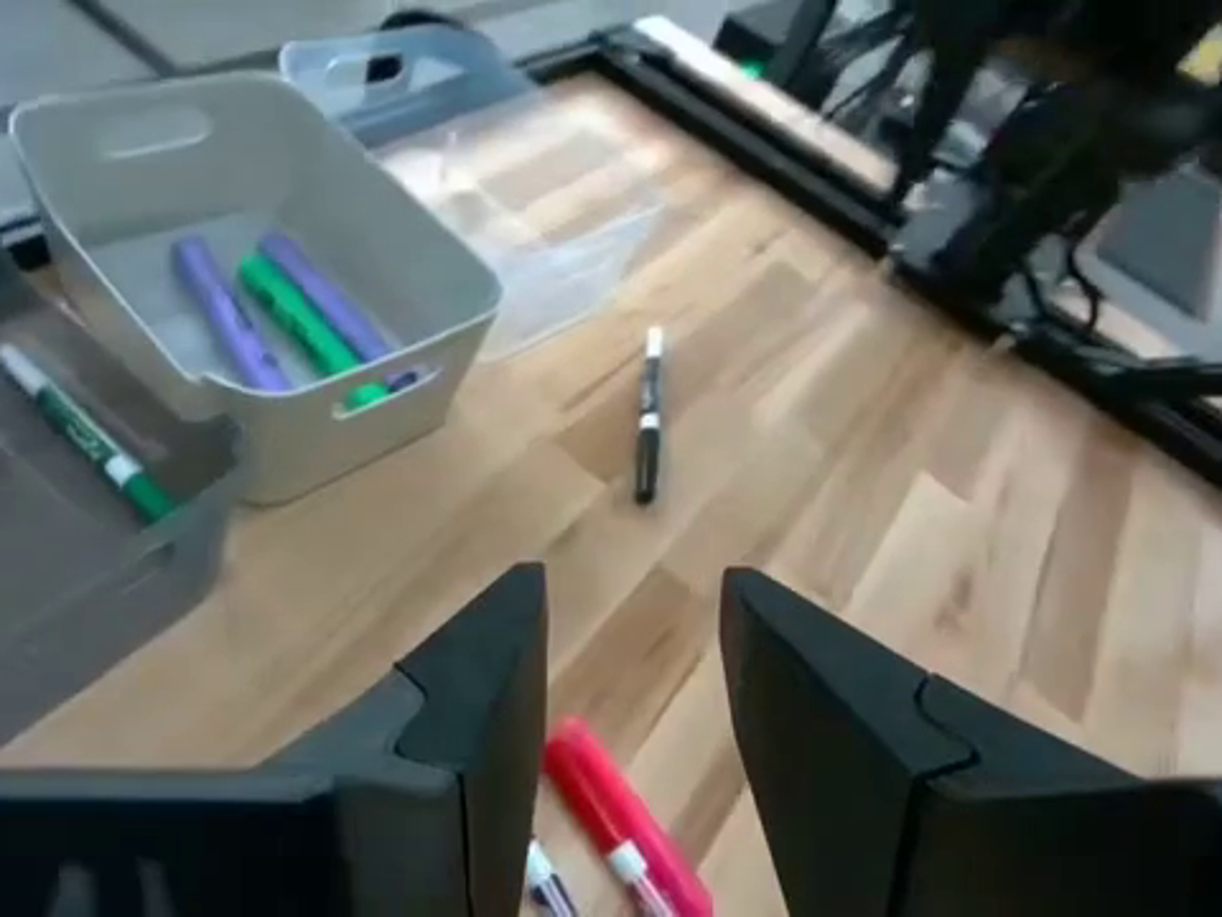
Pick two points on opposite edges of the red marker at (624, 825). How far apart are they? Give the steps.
Physical span ≈ 2.5 cm
Edge pixels: (595, 847), (648, 809)
Apparent span = √((648 - 595)² + (847 - 809)²) = 65 px
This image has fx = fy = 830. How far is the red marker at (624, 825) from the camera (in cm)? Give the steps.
Depth = focal length · physical span / apparent span = 830 · 2.5 / 65 = 31.9 cm
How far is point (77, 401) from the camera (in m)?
0.354
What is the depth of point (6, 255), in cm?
35.3
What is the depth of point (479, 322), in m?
0.354
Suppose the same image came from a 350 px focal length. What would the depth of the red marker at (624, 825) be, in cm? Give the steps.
Depth = focal length · physical span / apparent span = 350 · 2.5 / 65 = 13.5 cm
